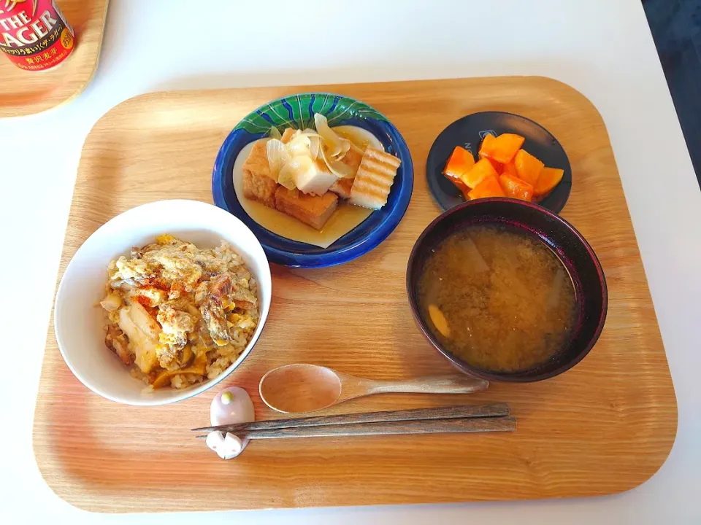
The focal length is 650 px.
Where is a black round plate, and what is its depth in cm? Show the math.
Location: (472, 141)
Edges: (428, 152), (566, 154)
Apparent size = √((566 - 428)² + (154 - 152)²) = 138 px
Real size ≈ 11.0 cm
Depth = focal length × real size / apparent size = 650 × 11.0 / 138 = 51.8 cm
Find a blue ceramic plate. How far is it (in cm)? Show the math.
Location: (304, 119)
Edges: (231, 133), (400, 219)
Apparent size = √((400 - 231)² + (219 - 133)²) = 190 px
Real size ≈ 14.8 cm
Depth = focal length × real size / apparent size = 650 × 14.8 / 190 = 50.6 cm
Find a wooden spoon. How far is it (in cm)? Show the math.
Location: (346, 388)
Edges: (261, 390), (488, 383)
Apparent size = √((488 - 261)² + (390 - 383)²) = 227 px
Real size ≈ 15.7 cm
Depth = focal length × real size / apparent size = 650 × 15.7 / 227 = 45.0 cm
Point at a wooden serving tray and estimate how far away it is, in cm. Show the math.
Location: (363, 335)
Edges: (52, 331), (656, 335)
Apparent size = √((656 - 52)² + (335 - 331)²) = 604 px
Real size ≈ 42.5 cm
Depth = focal length × real size / apparent size = 650 × 42.5 / 604 = 45.7 cm
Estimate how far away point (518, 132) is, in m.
0.525
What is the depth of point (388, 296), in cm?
48.4
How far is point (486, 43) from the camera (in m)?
0.605
